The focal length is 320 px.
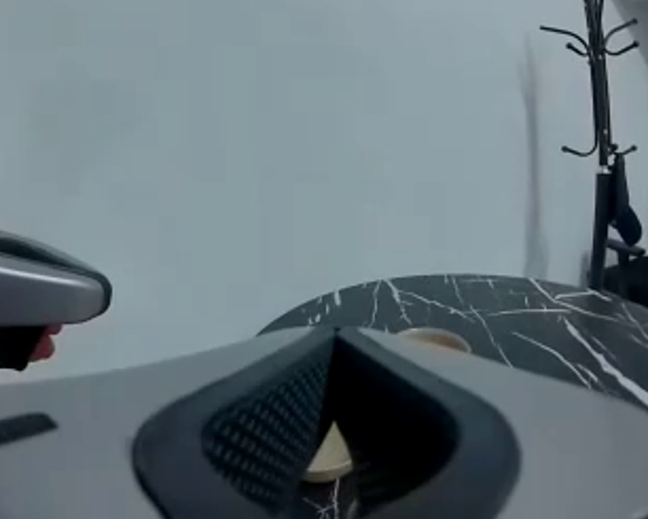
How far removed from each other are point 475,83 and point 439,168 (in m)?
0.355

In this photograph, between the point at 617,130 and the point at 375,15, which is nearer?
the point at 375,15

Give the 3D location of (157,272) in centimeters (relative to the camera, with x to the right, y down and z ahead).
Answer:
(-48.8, 5.3, 90.1)

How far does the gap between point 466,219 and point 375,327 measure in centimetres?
69.7

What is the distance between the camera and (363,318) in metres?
0.643

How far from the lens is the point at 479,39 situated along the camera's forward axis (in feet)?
2.977

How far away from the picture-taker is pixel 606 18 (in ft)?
3.337

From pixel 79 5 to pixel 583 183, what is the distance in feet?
6.895

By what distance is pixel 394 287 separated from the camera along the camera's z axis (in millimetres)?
788

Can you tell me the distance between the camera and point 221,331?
0.997 metres

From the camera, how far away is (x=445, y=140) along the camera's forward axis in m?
0.989

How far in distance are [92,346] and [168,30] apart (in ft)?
3.264

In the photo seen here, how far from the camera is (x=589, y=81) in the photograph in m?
1.077

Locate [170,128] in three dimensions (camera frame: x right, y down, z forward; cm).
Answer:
(-43.9, -35.0, 79.1)

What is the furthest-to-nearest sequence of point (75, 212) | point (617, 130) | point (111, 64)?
point (617, 130), point (75, 212), point (111, 64)

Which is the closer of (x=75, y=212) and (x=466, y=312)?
(x=466, y=312)

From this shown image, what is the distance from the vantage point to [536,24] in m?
0.940

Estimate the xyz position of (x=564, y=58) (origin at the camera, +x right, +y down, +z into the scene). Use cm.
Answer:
(109.5, -83.9, 101.3)

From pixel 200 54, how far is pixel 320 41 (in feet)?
1.200

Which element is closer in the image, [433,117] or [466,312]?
[466,312]

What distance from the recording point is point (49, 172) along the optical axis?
2.444 ft

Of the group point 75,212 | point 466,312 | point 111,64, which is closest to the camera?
point 466,312

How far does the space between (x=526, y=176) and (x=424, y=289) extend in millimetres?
772
